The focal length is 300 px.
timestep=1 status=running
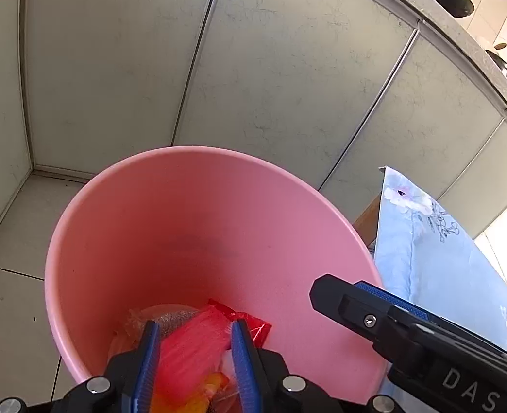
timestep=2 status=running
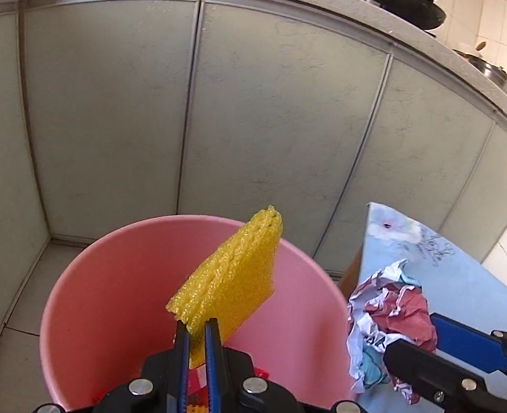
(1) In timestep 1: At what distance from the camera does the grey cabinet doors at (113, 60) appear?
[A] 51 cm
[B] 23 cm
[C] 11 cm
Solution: A
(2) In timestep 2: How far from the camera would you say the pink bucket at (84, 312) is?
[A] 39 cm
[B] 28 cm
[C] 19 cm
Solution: C
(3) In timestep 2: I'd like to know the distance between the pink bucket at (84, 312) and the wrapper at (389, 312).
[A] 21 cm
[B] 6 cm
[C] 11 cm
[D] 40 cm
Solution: A
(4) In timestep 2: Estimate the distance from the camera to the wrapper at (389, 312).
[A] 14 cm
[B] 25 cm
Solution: A
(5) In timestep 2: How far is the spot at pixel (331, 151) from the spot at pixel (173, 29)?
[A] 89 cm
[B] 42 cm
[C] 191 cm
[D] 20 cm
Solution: B
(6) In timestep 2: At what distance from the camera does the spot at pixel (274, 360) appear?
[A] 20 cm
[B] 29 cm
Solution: B
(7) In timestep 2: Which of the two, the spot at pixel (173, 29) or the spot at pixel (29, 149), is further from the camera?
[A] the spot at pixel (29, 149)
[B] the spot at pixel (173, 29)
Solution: A
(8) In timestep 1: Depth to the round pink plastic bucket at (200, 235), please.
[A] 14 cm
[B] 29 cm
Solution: B
